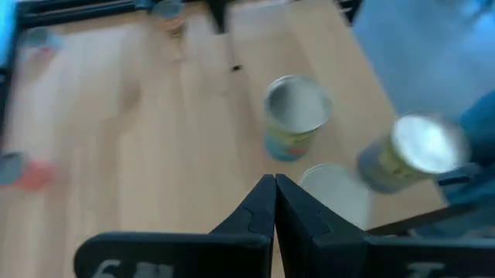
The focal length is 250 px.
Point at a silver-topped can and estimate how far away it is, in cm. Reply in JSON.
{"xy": [423, 150], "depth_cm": 23.1}
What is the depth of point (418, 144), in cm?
23.4
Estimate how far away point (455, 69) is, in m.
1.52
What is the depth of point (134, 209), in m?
0.46
